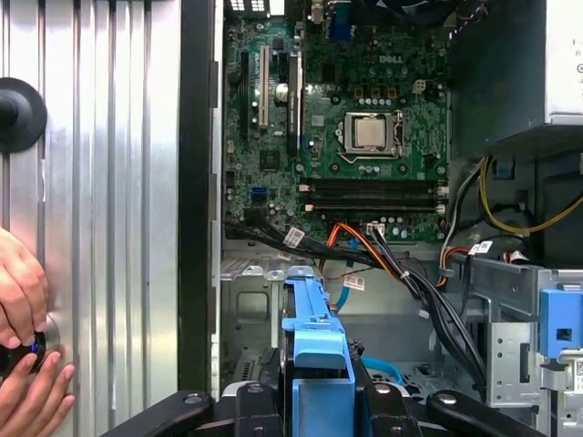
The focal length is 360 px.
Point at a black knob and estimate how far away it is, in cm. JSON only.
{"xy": [23, 109], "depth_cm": 39.7}
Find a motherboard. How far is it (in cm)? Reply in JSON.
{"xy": [337, 104], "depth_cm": 39.4}
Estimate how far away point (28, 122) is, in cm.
39.9
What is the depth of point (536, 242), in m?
0.397
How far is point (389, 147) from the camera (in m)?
0.392
